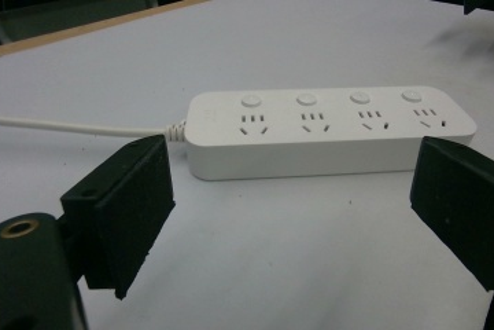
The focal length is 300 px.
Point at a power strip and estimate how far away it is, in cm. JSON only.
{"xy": [334, 131], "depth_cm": 20.0}
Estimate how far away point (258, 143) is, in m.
0.190
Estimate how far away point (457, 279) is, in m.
0.156
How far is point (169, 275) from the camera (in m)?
0.157
